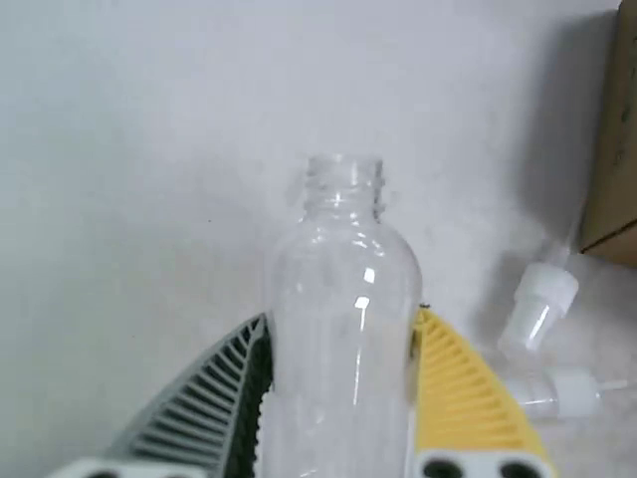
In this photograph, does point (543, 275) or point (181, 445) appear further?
point (543, 275)

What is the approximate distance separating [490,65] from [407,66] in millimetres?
48

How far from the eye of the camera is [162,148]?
0.249 m

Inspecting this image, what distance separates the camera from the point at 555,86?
0.258 m

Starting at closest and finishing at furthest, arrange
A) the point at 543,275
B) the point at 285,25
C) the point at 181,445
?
the point at 181,445, the point at 543,275, the point at 285,25

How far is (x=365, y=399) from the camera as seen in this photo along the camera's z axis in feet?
0.372

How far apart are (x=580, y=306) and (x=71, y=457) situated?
253mm

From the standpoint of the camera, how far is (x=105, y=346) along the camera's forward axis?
0.221 m

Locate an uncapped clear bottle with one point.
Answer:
(343, 250)

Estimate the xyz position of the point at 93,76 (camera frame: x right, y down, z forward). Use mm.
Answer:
(-132, -95, 261)

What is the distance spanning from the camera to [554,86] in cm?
25.8

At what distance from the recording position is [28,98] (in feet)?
0.846

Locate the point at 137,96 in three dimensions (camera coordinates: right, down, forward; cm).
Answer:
(-10.4, -8.2, 25.8)

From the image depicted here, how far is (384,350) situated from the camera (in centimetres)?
11.3

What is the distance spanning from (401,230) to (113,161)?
6.34 inches

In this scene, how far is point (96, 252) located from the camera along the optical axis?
0.767 feet

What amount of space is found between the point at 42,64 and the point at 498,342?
297 mm

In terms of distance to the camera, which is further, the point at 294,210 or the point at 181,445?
the point at 294,210
